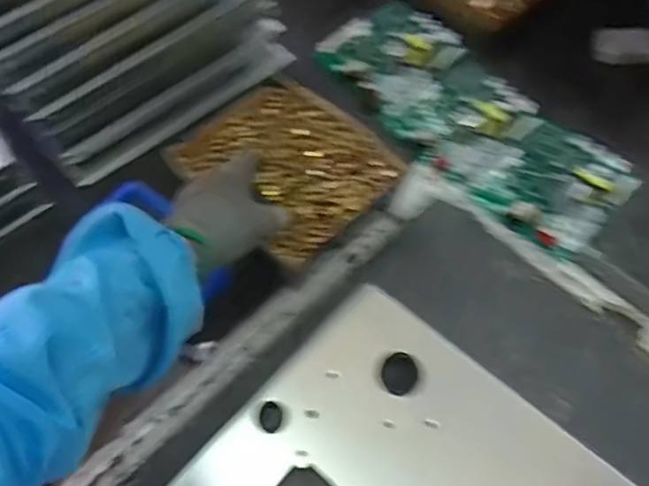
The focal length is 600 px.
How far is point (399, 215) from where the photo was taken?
68.7 centimetres

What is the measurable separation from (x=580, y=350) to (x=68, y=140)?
0.576 m

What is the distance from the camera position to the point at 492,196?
27.35 inches

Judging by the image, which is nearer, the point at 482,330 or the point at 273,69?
the point at 482,330

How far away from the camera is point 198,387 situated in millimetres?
568

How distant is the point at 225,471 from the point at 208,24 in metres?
0.484

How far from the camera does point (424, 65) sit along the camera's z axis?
801 mm

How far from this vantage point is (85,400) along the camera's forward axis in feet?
1.142

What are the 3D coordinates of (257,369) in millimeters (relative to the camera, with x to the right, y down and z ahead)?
(-64, 122, 567)

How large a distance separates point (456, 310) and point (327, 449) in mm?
211

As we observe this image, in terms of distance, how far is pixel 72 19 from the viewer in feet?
1.961

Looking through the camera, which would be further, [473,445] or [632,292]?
[632,292]

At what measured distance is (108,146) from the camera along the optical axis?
2.254 feet

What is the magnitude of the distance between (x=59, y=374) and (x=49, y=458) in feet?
0.153

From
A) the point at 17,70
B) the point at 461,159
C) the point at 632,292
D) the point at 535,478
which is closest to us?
the point at 535,478

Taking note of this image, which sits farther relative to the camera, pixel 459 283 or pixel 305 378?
pixel 459 283

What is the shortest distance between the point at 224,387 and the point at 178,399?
0.149 ft

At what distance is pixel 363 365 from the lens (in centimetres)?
56.8

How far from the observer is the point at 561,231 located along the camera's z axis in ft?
2.158

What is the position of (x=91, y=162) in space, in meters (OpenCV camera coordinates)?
(-0.267, -0.092, 0.680)

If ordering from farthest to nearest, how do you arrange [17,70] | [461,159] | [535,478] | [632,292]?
[461,159], [632,292], [17,70], [535,478]

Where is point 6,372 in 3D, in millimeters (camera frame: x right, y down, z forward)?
(-167, 68, 303)

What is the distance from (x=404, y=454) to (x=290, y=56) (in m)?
0.509
